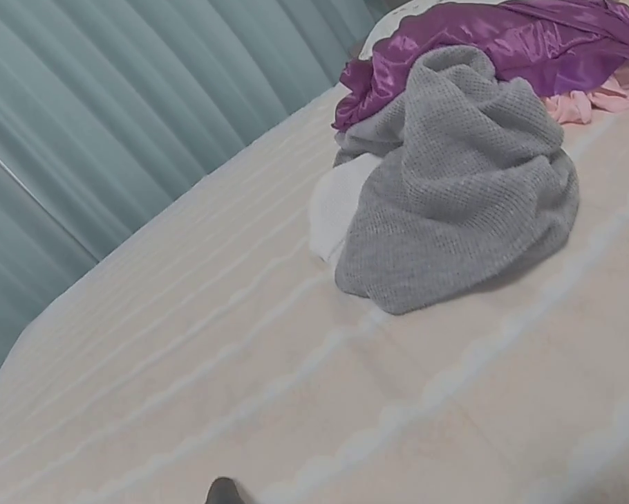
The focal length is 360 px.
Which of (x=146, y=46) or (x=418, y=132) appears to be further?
(x=146, y=46)

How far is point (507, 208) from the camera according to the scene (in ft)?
0.693

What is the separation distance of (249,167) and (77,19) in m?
0.991

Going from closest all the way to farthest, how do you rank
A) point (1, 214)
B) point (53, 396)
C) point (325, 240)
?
point (325, 240), point (53, 396), point (1, 214)

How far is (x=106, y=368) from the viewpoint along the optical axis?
0.392m

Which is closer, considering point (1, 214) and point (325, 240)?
point (325, 240)

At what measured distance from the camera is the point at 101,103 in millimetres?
1186

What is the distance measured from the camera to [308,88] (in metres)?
1.451

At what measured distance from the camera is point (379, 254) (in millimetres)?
259

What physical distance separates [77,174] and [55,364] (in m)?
0.977

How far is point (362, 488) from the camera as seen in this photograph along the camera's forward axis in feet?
0.514

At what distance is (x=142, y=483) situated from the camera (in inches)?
8.25

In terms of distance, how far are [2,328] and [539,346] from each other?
6.517 ft

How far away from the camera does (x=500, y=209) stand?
8.51 inches

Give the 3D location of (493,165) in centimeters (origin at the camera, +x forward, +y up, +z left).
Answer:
(24.1, 5.9, -11.9)

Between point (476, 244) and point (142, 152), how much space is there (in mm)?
1349

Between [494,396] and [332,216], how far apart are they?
0.669 ft

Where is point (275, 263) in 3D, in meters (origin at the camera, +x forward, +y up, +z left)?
(0.387, -0.012, 0.041)

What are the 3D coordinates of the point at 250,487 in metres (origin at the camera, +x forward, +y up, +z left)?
(0.180, -0.136, 0.031)

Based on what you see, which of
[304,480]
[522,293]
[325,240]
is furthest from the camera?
[325,240]

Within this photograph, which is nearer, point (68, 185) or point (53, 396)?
point (53, 396)

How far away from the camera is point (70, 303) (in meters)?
0.833

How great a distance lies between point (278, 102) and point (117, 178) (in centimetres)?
69.4
